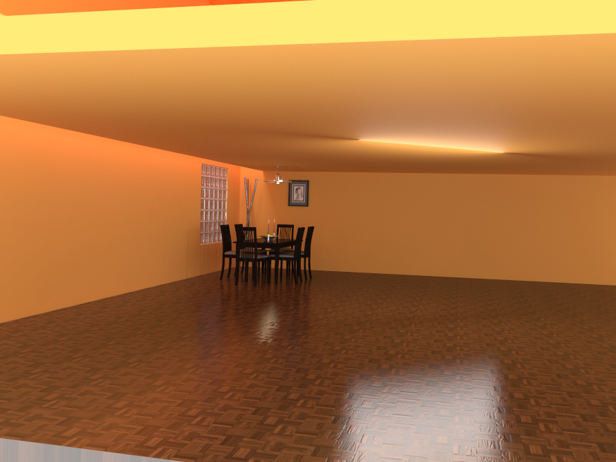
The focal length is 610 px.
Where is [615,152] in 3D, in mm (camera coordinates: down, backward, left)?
(-783, -5966, -3049)

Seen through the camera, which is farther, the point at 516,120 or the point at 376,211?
the point at 376,211

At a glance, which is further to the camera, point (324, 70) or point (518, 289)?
point (518, 289)

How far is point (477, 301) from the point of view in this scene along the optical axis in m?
7.34

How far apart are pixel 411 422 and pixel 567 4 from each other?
2051 millimetres

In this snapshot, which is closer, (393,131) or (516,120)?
(516,120)

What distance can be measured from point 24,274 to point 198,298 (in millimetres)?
1969

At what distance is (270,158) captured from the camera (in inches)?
317

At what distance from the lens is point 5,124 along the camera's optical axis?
5.32 metres

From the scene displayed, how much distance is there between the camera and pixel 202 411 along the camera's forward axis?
3185 millimetres

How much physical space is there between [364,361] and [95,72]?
2.58 m

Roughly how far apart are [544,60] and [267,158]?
5.76 metres

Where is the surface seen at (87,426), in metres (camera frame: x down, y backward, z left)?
(0.93, -2.94, 1.05)

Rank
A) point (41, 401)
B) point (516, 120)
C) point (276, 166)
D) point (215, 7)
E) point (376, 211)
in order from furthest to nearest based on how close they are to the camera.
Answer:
point (376, 211), point (276, 166), point (516, 120), point (41, 401), point (215, 7)

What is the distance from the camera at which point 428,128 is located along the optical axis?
15.4 ft

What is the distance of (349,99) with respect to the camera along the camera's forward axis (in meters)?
3.54

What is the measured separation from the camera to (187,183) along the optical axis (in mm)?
8826

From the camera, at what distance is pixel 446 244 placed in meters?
10.1

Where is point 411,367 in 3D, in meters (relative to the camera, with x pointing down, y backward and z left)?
(0.94, -4.17, -0.71)

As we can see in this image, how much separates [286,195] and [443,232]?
280 cm

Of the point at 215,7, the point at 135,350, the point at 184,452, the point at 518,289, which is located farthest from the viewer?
the point at 518,289

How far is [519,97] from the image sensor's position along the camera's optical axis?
3320mm

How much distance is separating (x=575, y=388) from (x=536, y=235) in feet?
20.9
